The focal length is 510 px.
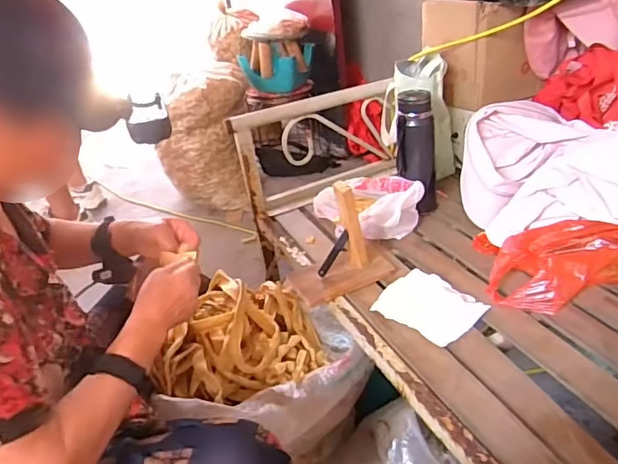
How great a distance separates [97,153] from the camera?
7.758 feet

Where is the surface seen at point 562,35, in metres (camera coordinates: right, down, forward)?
(0.566, -0.440, 1.055)

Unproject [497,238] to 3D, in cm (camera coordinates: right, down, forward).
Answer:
(35.1, 1.1, 90.9)

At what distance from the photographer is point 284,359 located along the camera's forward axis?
909mm

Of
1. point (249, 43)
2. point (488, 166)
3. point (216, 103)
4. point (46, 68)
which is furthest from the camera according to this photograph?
point (249, 43)

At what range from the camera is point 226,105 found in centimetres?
184.1

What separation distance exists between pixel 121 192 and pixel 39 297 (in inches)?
58.20

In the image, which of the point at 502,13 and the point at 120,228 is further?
the point at 502,13

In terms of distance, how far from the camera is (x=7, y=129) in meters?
0.536

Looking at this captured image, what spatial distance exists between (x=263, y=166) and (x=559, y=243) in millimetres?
1439

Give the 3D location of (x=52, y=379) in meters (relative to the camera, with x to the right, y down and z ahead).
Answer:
(-0.296, 0.171, 0.642)

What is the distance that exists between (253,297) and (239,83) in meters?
1.083

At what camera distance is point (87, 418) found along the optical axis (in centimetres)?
57.5

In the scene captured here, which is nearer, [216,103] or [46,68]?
[46,68]

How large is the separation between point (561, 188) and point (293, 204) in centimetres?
57.7

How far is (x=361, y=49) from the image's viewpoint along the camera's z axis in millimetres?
2008

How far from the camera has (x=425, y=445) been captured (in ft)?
2.583

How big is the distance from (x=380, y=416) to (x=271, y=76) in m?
1.506

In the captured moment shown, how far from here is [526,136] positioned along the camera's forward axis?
90.0cm

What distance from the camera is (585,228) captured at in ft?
2.601

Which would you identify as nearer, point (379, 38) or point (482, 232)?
point (482, 232)

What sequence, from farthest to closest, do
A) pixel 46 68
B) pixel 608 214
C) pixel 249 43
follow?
pixel 249 43
pixel 608 214
pixel 46 68

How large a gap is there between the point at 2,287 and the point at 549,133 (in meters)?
0.864
